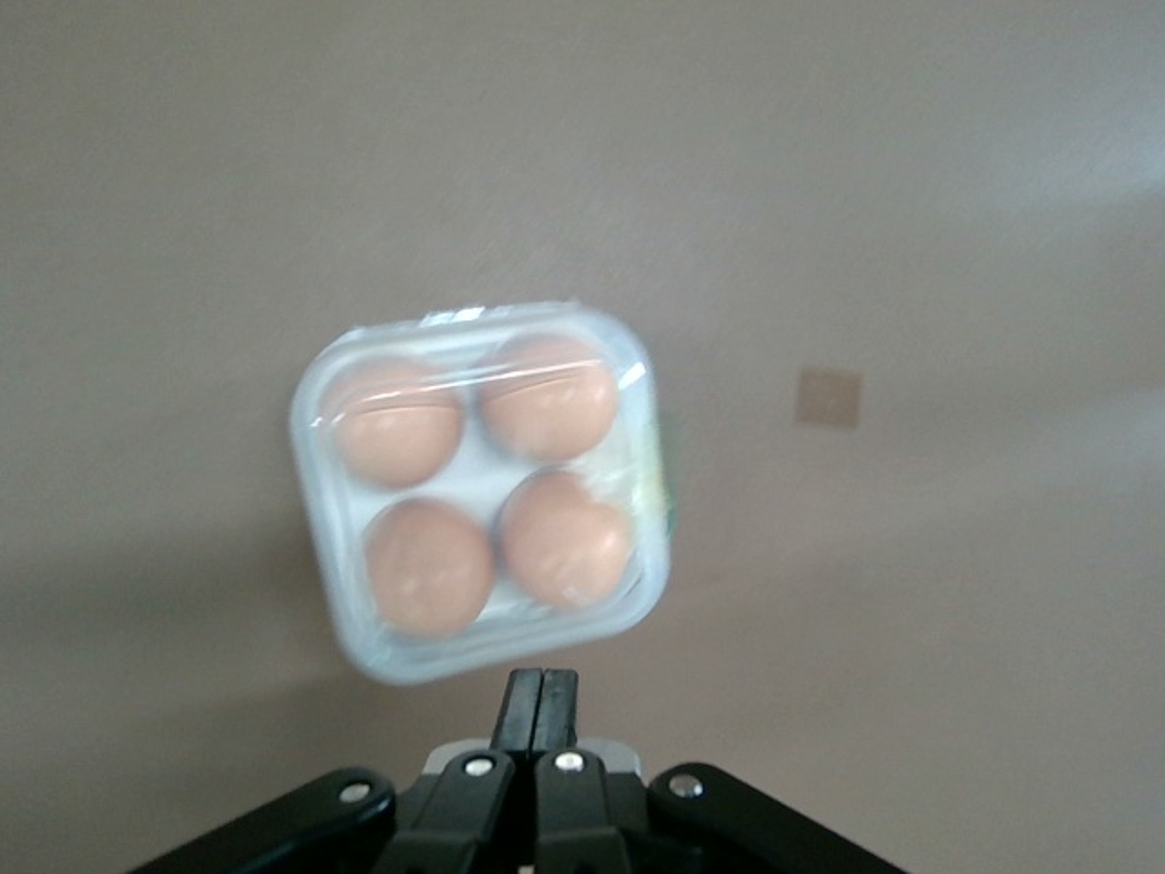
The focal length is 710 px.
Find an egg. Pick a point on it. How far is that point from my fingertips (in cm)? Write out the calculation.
Where the fingertips would meet: pixel (543, 711), depth ≈ 16.4 cm
Egg: pixel (565, 538), depth ≈ 22.9 cm
Ahead = object depth − fingertip depth = 22.9 − 16.4 = 6.5 cm
Right of the fingertips ≈ 0.3 cm
Down from the fingertips ≈ -3.2 cm
Straight-line distance = √(ahead² + right² + down²) = √(6.5² + 0.3² + (-3.2)²) = 7.3 cm
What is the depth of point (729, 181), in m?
0.279
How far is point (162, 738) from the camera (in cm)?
23.4
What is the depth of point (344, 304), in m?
0.244
